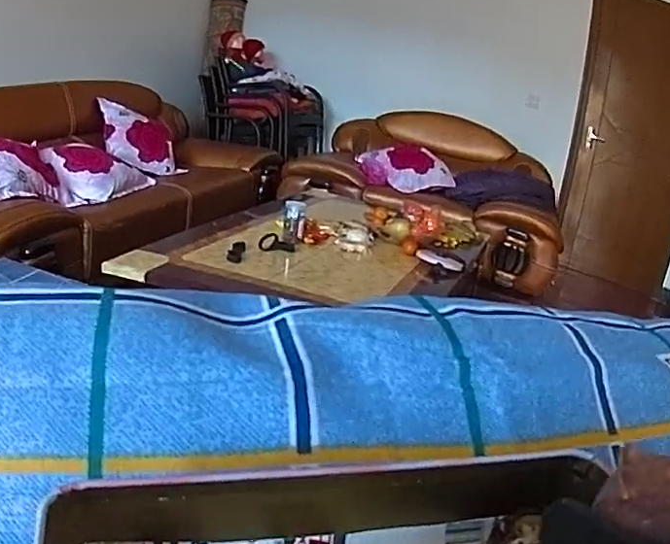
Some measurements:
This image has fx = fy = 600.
<question>Is the surface at (115,51) less than 6 m out from the lens? (yes/no)</question>
<answer>Yes.</answer>
<question>Is the surface at (321,143) more than 2 m from where the picture was taken? (yes/no)</question>
<answer>Yes.</answer>
<question>By what amount is the surface at (533,135) deeper than the surface at (286,478), in meters? Just the number.</question>
<answer>3.72</answer>
